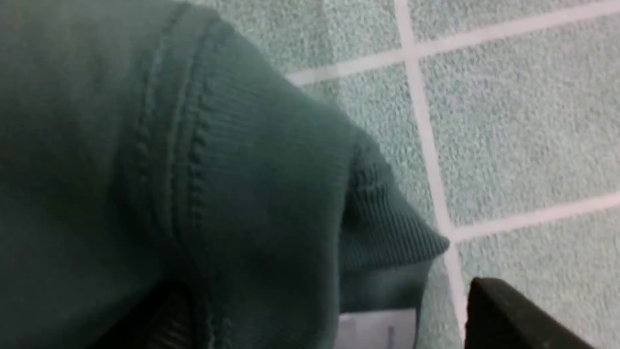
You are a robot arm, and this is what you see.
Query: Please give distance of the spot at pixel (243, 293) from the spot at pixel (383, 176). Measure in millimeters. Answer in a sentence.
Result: The vector from the spot at pixel (243, 293) to the spot at pixel (383, 176) has a length of 35 millimeters.
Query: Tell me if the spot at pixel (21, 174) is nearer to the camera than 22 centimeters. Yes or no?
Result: yes
